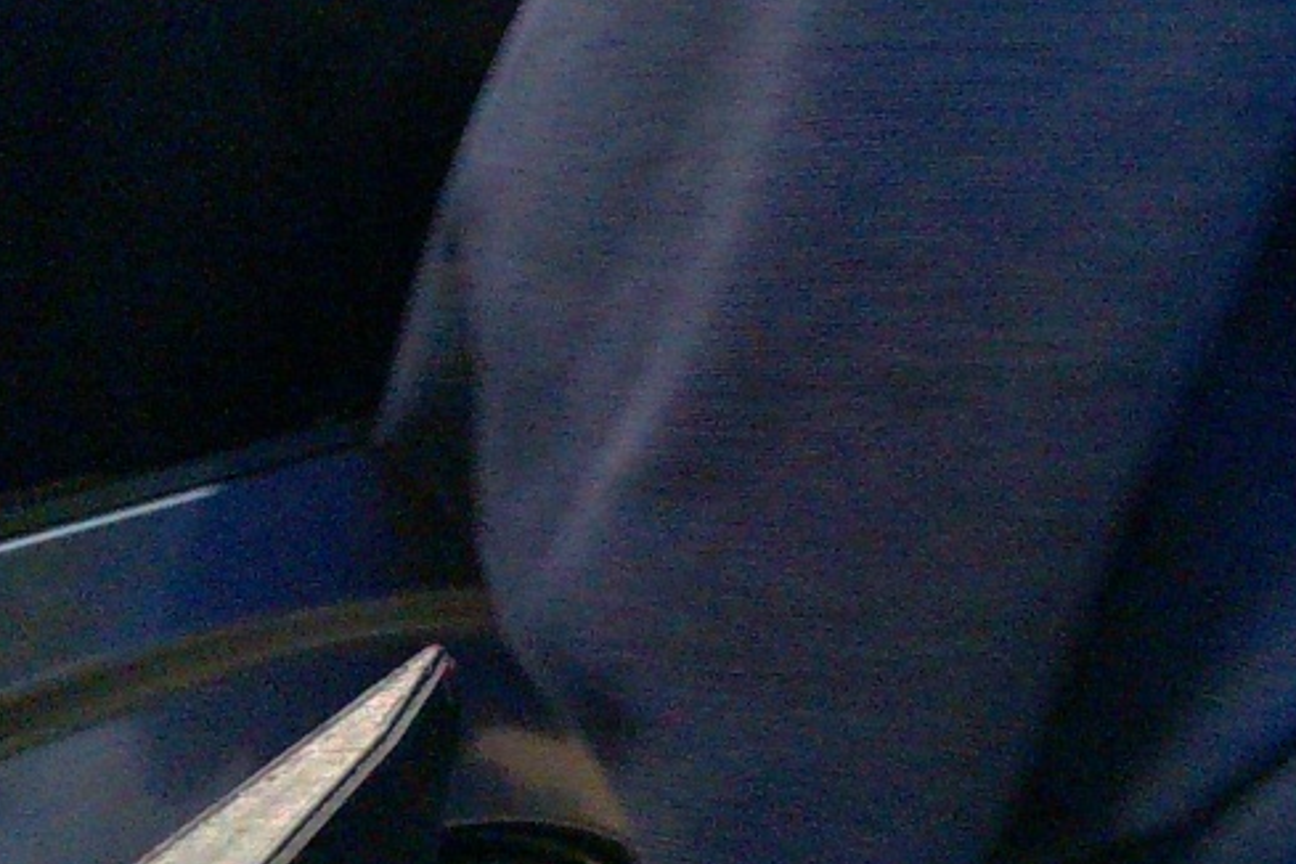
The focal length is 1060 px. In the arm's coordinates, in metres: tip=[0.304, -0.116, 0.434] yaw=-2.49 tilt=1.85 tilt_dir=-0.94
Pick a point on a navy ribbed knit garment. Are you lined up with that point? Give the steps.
Navy ribbed knit garment: at (989, 375)
Spot straight below the gripper: (885, 687)
Offset right in the image ≈ 0.010 m
Offset up in the image ≈ -0.003 m
Image right, in the arm's axes = (cos(yaw), sin(yaw)) = (cos(-2.49), sin(-2.49)) = (-0.795, -0.606)
Image up, in the arm's axes = (-sin(yaw), cos(yaw)) = (0.606, -0.795)
Move = offset right × image right + offset up × image up = 0.010 × (-0.795, -0.606) + (-0.003) × (0.606, -0.795) = (-0.010, -0.004) m
New position = tip + move = (0.304, -0.116) + (-0.010, -0.004) = (0.294, -0.120) m
Distance to move = √((-0.010)² + (-0.004)²) = 0.011 m
Lined up (within 0.02 m)? 0.011 < 0.02, so yes
